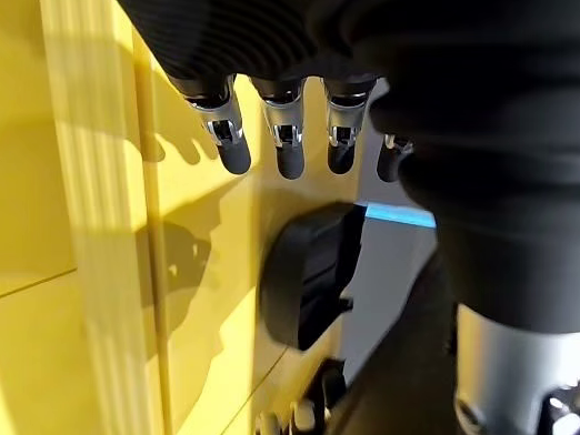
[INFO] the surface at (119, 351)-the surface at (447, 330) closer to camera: The surface at (447, 330).
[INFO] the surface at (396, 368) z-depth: 16 cm.
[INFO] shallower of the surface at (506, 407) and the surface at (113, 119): The surface at (506, 407).
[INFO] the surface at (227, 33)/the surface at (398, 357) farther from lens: The surface at (398, 357).
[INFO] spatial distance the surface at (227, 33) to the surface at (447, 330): 14 cm.
